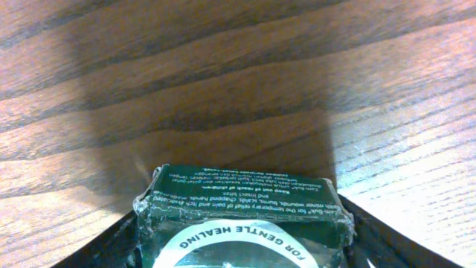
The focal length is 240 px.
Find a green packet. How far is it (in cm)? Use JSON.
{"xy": [224, 218], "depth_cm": 6.6}
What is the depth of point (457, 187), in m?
0.092
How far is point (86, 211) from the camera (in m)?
0.098
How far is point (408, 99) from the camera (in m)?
0.081
